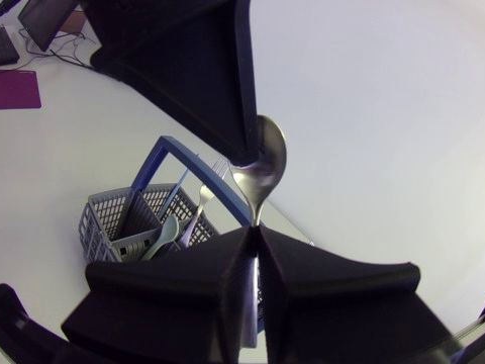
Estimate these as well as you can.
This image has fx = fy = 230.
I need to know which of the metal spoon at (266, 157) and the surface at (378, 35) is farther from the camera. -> The surface at (378, 35)
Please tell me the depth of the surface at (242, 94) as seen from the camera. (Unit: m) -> 0.079 metres
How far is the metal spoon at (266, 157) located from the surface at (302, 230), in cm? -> 67.3 centimetres
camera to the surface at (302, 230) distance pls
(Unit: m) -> 0.732 metres
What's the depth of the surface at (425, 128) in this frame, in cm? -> 50.2 centimetres
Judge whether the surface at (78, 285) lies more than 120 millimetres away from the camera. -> Yes
